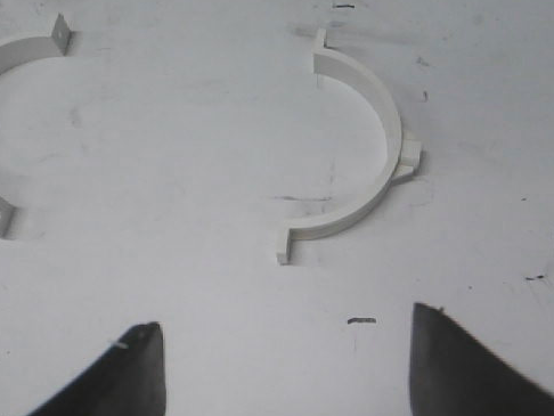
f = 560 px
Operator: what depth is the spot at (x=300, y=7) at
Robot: Looks like 38.8 cm.
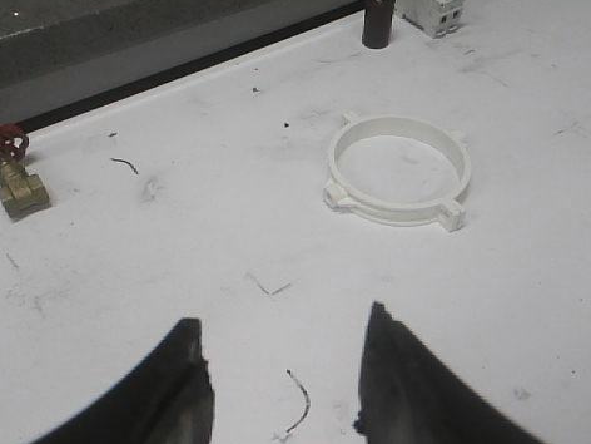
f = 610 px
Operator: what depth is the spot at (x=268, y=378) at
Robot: Looks like 40.1 cm.
